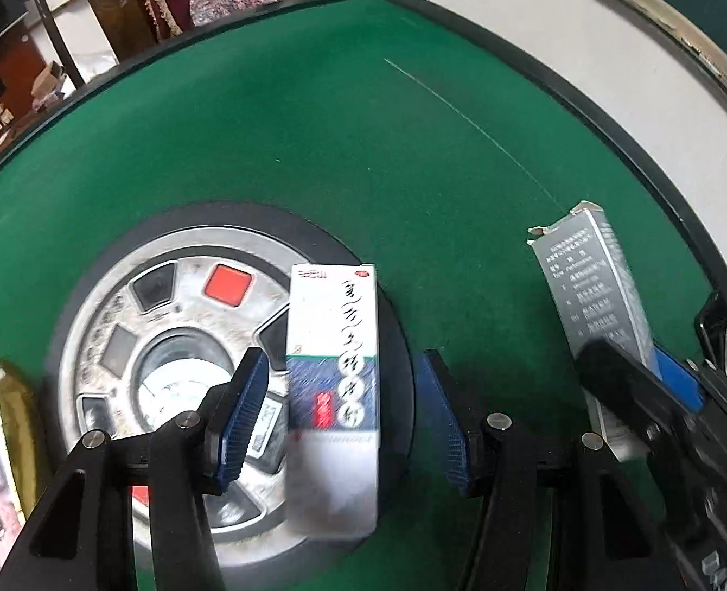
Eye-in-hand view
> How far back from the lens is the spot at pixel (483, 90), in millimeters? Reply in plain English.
Relative to the camera, the spot at pixel (483, 90) sits at a depth of 255 millimeters.
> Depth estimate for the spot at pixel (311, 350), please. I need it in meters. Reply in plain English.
Looking through the camera, the spot at pixel (311, 350) is about 0.126 meters away.
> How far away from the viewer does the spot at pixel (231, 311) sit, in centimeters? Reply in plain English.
The camera sees the spot at pixel (231, 311) at a depth of 16.7 centimeters.
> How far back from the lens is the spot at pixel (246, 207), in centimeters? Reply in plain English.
From the viewpoint of this photo, the spot at pixel (246, 207) is 19.4 centimeters away.
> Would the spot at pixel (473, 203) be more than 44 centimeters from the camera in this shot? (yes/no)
no
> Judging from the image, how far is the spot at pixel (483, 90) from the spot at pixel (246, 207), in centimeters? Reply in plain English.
The 3D distance between the spot at pixel (483, 90) and the spot at pixel (246, 207) comes to 23.8 centimeters.
